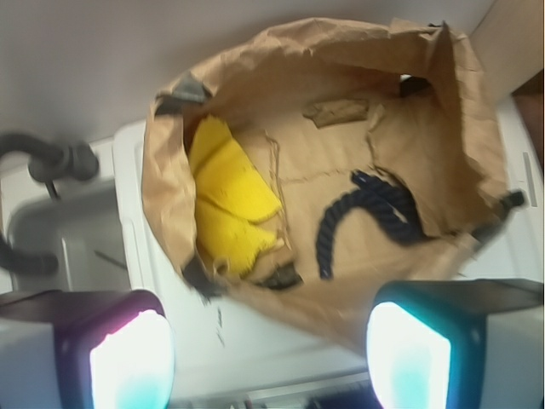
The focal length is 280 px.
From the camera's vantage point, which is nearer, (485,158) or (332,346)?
(485,158)

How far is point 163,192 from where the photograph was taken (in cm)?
20.1

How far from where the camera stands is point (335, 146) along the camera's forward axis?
28.5 cm

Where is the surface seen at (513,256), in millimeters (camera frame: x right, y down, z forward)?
(255, 48, 259)

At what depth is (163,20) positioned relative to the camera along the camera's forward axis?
0.707 feet

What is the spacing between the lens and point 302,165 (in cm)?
28.4

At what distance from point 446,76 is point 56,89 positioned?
1.125 ft

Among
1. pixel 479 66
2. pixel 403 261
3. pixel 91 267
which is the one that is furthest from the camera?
pixel 91 267

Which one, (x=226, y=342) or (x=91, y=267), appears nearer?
(x=226, y=342)

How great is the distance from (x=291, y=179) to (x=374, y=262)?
0.370 feet

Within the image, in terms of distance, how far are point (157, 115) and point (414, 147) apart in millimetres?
241

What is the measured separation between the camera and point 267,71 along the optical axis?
9.14 inches

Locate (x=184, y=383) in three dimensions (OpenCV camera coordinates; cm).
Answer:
(-7.5, 17.5, 27.4)

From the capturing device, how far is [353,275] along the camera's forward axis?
26.4cm

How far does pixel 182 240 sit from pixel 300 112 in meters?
0.185

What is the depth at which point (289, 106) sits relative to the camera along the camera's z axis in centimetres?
28.5

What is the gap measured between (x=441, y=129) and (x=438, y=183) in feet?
0.171

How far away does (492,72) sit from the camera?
0.769ft

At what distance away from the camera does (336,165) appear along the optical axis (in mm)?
283

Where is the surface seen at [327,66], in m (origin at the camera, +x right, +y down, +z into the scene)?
(0.063, -0.130, 0.252)

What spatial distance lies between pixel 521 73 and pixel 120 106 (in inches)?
15.20

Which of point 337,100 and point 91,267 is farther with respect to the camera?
point 91,267

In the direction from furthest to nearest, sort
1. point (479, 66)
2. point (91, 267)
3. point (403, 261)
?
point (91, 267) > point (403, 261) > point (479, 66)
